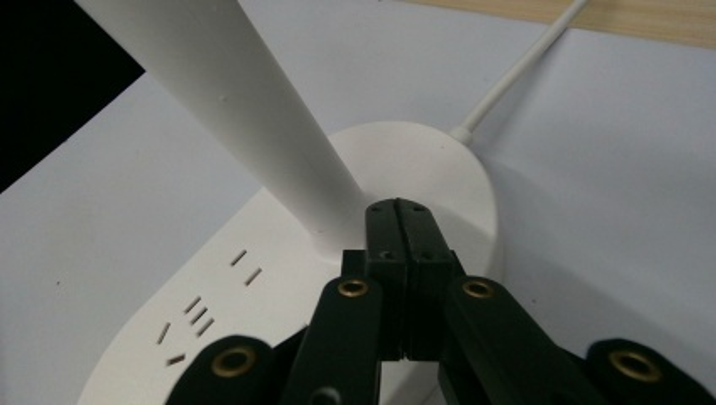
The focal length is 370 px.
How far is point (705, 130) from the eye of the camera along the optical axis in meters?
0.130

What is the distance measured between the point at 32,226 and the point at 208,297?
25.0cm

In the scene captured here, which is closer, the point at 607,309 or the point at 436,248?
the point at 436,248

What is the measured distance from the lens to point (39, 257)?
260mm

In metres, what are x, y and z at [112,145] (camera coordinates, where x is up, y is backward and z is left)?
(0.048, -0.312, 0.210)

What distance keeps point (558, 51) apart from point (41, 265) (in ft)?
1.135

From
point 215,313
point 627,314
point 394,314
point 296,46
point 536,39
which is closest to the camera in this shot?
point 394,314

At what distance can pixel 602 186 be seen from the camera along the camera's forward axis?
0.441 feet

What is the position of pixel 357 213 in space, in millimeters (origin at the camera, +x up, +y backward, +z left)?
(-3, -101, 0)

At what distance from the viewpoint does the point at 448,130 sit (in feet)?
0.580

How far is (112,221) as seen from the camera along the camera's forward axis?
24.8 centimetres

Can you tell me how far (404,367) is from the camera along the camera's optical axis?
8.5 cm

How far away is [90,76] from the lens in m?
0.399

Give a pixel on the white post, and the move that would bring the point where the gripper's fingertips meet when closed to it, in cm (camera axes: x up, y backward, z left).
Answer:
(228, 102), offset (2.7, 3.6, 3.5)

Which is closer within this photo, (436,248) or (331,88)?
(436,248)

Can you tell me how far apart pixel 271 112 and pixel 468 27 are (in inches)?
6.89

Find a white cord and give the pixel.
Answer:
[515,76]

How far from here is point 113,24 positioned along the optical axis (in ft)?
0.204

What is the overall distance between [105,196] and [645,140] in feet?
1.063
